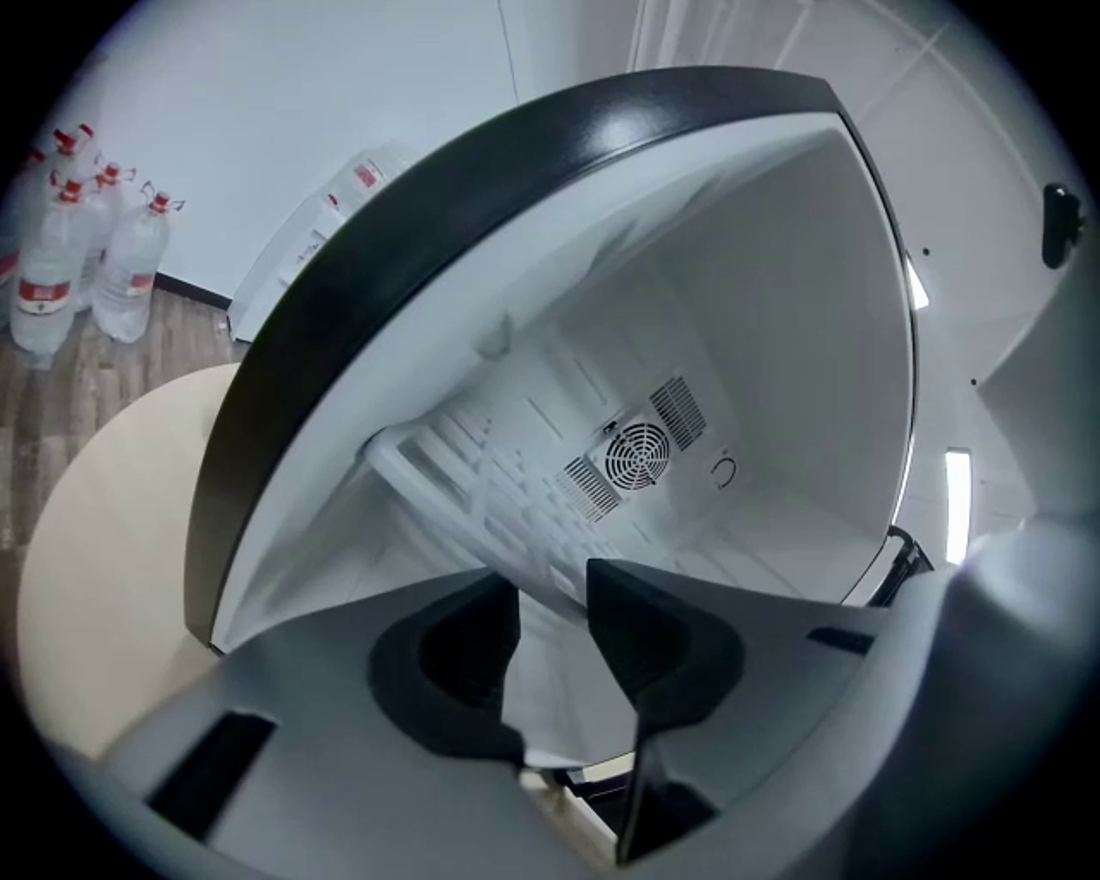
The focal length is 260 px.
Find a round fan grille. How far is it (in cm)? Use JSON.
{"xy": [633, 461], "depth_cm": 29.5}
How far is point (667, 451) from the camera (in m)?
0.301
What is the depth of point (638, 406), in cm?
27.8
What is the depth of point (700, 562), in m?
0.307
